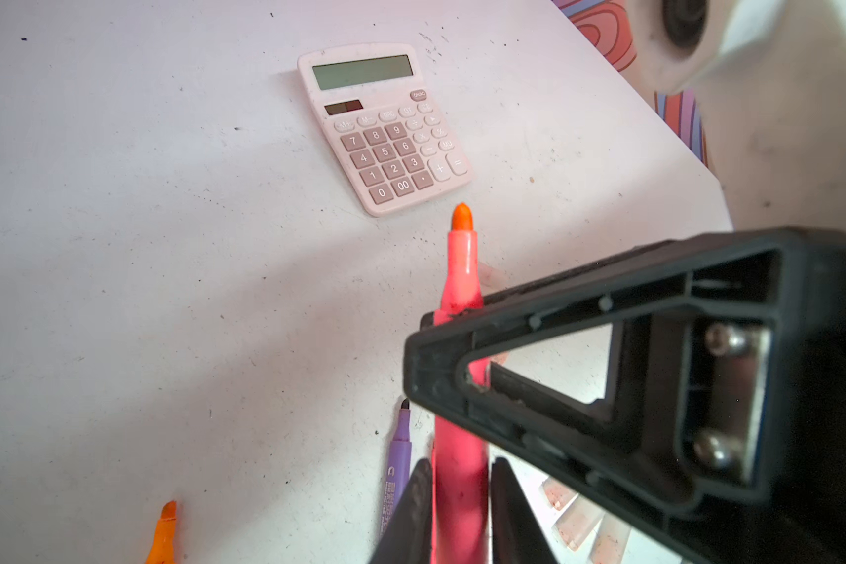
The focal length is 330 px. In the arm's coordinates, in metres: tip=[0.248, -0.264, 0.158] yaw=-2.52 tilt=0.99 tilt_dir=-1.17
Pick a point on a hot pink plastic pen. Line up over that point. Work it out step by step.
Hot pink plastic pen: at (460, 451)
Going straight down, the gripper lands at: (459, 482)
Gap right in the picture: about -0.005 m
Gap up in the picture: about 0.006 m
Picture right, in the arm's axes = (cos(yaw), sin(yaw)) = (cos(-2.52), sin(-2.52)) = (-0.813, -0.582)
Picture up, in the arm's axes = (-sin(yaw), cos(yaw)) = (0.582, -0.813)
Move = gap right * picture right + gap up * picture up = -0.005 * (-0.813, -0.582) + 0.006 * (0.582, -0.813) = (0.008, -0.002) m
Goal = tip + move = (0.248, -0.264) + (0.008, -0.002) = (0.256, -0.266) m
Distance to move = sqrt(0.008^2 + (-0.002)^2) = 0.008 m
Lined up before the move (within 0.02 m)? 0.008 < 0.02, so yes
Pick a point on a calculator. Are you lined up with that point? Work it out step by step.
Calculator: at (391, 136)
Going straight down, the gripper lands at: (459, 482)
Gap right in the picture: about -0.026 m
Gap up in the picture: about 0.261 m
Picture right, in the arm's axes = (cos(yaw), sin(yaw)) = (cos(-2.52), sin(-2.52)) = (-0.813, -0.582)
Picture up, in the arm's axes = (-sin(yaw), cos(yaw)) = (0.582, -0.813)
Move = gap right * picture right + gap up * picture up = -0.026 * (-0.813, -0.582) + 0.261 * (0.582, -0.813) = (0.173, -0.197) m
Goal = tip + move = (0.248, -0.264) + (0.173, -0.197) = (0.421, -0.461) m
Distance to move = sqrt(0.173^2 + (-0.197)^2) = 0.262 m
Lined up (within 0.02 m)? 0.262 >= 0.02, so no
